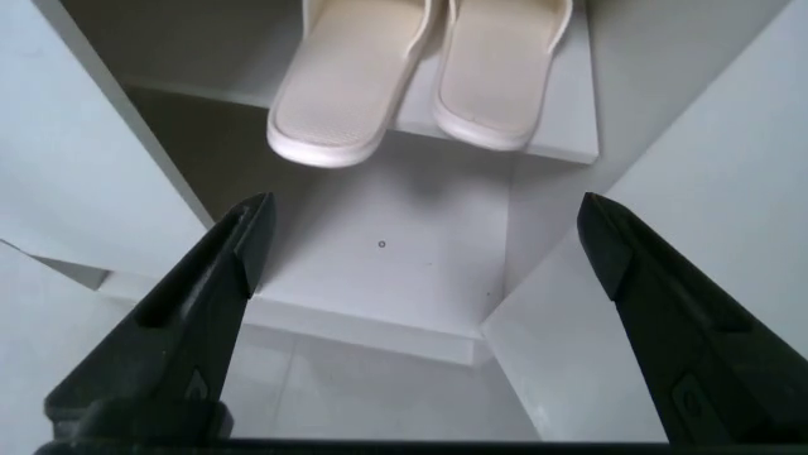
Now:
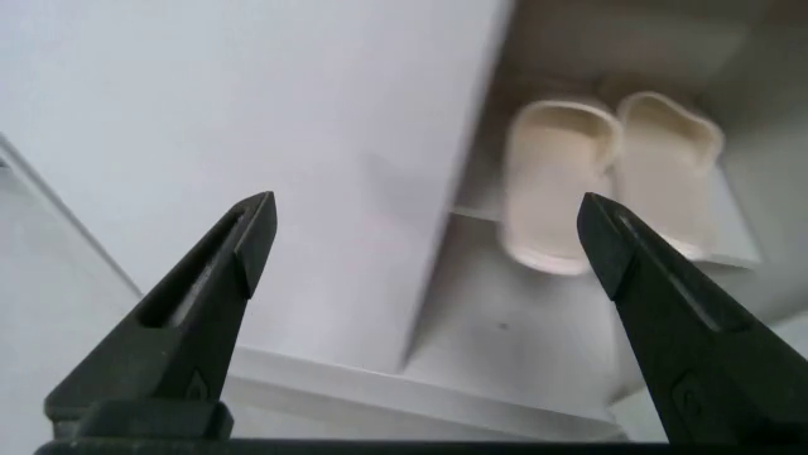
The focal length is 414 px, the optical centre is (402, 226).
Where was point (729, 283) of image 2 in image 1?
[578, 185]
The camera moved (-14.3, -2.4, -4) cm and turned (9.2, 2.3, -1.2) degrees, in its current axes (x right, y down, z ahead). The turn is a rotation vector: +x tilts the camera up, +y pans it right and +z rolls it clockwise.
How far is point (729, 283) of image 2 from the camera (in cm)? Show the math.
In image 1: (578, 185)
Lens distortion: small
With the camera's turn undone = (578, 185) rotated by (-9.2, -2.3, 1.2) degrees = (558, 255)
Shift in x = 558 - 729 = -171 px
Pixels from centre = 558 - 402 = 156 px
Depth = (focal length * move right - pixels from centre * move ahead) / shift = (414 * (-14.3) - 156 * (-4)) / (-171) = (-5920.2 - (-624)) / (-171) = -5296.2 / (-171) = 31.0 cm
